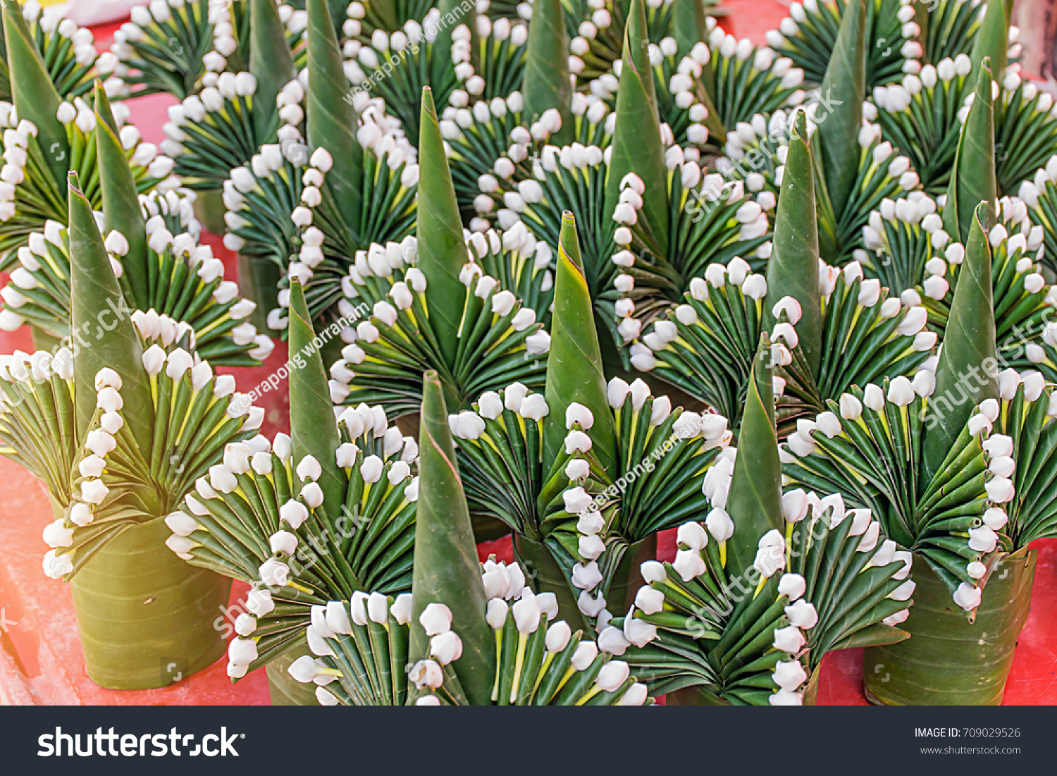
The green leaf cone near x=449, y=554 is how far from the camera?
Answer:
66.5 cm
